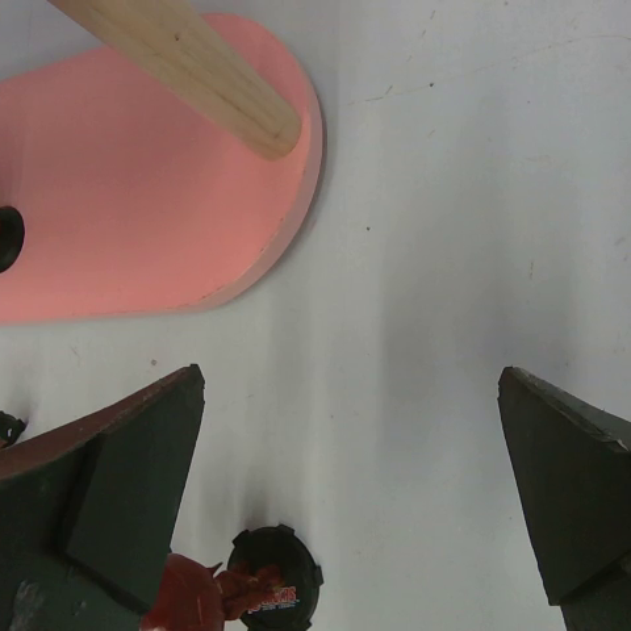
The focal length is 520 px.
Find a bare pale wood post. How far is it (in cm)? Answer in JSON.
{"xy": [159, 33], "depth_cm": 17.7}
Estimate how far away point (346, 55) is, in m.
0.30
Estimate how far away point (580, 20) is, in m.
0.25
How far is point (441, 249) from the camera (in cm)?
26.0
